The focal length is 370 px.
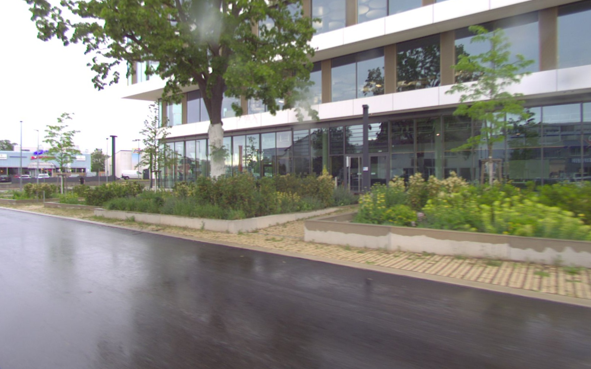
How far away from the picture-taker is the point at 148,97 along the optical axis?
120 ft

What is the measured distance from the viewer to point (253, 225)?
10.4 metres

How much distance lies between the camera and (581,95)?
19.2 metres

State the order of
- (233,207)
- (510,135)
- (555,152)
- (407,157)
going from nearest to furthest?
(233,207) < (510,135) < (555,152) < (407,157)

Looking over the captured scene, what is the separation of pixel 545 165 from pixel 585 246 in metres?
16.7

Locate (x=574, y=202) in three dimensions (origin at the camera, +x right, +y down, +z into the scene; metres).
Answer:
(5.43, 0.34, 7.62)

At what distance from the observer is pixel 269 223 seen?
36.4 feet

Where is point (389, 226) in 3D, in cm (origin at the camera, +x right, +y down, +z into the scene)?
(219, 96, 893)

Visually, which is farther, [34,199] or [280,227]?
[34,199]

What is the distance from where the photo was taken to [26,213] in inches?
679

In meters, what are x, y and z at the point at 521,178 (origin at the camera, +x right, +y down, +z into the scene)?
(12.02, -0.31, 20.63)

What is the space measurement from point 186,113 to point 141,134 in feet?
50.2

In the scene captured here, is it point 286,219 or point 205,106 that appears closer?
point 286,219

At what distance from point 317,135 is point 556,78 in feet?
168

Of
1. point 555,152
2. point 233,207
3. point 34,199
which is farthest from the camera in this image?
point 34,199

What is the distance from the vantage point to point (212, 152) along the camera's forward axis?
45.2ft

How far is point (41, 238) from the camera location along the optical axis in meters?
9.55

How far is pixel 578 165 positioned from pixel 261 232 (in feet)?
57.9

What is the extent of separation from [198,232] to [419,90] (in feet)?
56.1

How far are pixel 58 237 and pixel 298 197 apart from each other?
8.47 meters

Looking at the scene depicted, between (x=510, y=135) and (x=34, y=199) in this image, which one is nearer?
(x=510, y=135)

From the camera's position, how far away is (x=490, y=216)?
684 centimetres

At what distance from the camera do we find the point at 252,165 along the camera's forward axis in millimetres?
45311
